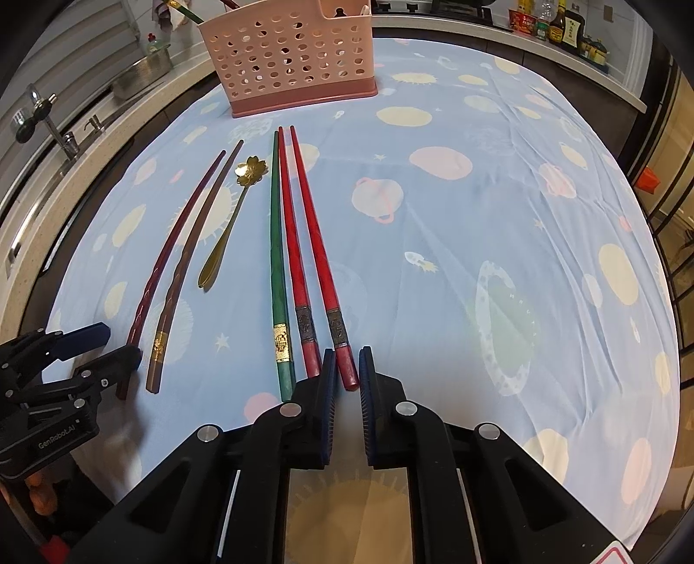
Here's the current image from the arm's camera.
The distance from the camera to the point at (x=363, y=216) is 16 centimeters.
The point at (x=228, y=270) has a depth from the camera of 16 centimeters.
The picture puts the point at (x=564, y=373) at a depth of 11 centimeters.
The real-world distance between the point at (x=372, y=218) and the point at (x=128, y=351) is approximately 18 centimeters.
